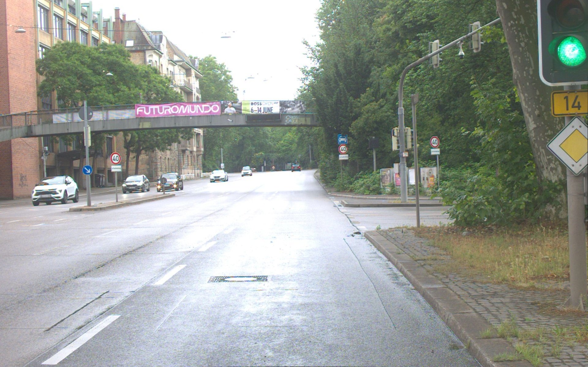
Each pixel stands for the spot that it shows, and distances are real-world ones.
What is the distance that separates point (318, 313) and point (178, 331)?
1845mm

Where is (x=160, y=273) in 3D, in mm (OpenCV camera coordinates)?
(-1962, 1390, 15582)

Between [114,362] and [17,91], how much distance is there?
72593 mm

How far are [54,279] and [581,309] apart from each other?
26.5 ft

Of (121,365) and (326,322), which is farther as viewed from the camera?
(326,322)

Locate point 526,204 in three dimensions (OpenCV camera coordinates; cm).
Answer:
(466, 48, 2084)

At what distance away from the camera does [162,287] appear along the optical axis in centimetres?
1376

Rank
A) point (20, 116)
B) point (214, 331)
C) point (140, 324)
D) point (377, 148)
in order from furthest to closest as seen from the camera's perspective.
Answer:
point (20, 116) > point (377, 148) > point (140, 324) > point (214, 331)

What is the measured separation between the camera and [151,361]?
8.41 meters

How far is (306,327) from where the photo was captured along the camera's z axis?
1015cm

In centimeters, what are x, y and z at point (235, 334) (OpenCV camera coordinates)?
(-52, 142, 974)

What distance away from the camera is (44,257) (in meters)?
19.4

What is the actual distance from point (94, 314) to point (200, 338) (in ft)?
7.11

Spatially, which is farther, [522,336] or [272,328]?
[272,328]

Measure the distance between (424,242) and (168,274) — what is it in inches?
216

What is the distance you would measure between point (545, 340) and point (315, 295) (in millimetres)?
4506

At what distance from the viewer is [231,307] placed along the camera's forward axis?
37.6ft

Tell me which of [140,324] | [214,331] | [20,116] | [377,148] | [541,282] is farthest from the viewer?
[20,116]

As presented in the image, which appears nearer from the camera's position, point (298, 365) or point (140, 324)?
point (298, 365)

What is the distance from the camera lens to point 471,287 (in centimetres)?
1228

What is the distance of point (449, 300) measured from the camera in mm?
11155

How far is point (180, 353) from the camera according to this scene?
8862 mm

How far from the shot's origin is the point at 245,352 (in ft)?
28.8
